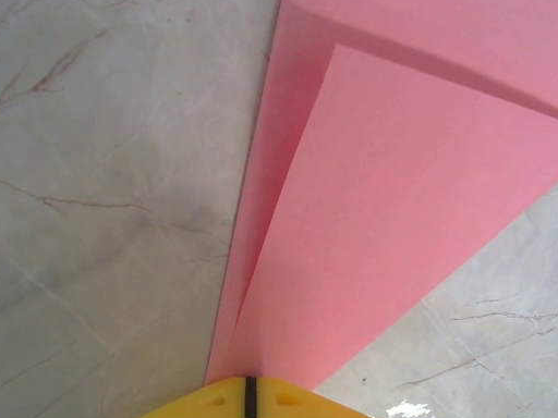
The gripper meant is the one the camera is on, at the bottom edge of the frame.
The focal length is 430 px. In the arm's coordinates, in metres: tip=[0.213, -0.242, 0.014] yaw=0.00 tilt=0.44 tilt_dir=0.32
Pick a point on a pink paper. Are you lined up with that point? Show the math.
Pink paper: at (414, 164)
Going straight down, the gripper lands at: (247, 396)
Gap right in the image: about 0.038 m
Gap up in the image: about 0.049 m
Image right, in the arm's axes = (cos(yaw), sin(yaw)) = (cos(0.00), sin(0.00)) = (1.000, 0.000)
Image up, in the arm's axes = (-sin(yaw), cos(yaw)) = (0.000, 1.000)
Move = gap right * image right + gap up * image up = 0.038 * (1.000, 0.000) + 0.049 * (0.000, 1.000) = (0.038, 0.049) m
Target = tip + move = (0.213, -0.242) + (0.038, 0.049) = (0.251, -0.193) m
Distance to move = sqrt(0.038^2 + 0.049^2) = 0.062 m
Lined up (within 0.02 m)? 0.062 >= 0.02, so no
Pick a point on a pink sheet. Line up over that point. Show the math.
Pink sheet: at (513, 39)
Going straight down, the gripper lands at: (247, 396)
Gap right in the image: about 0.060 m
Gap up in the image: about 0.074 m
Image right, in the arm's axes = (cos(yaw), sin(yaw)) = (cos(0.00), sin(0.00)) = (1.000, 0.000)
Image up, in the arm's axes = (-sin(yaw), cos(yaw)) = (0.000, 1.000)
Move = gap right * image right + gap up * image up = 0.060 * (1.000, 0.000) + 0.074 * (0.000, 1.000) = (0.060, 0.074) m
Target = tip + move = (0.213, -0.242) + (0.060, 0.074) = (0.273, -0.168) m
Distance to move = sqrt(0.060^2 + 0.074^2) = 0.095 m
Lined up before the move (within 0.02 m)? 0.095 >= 0.02, so no
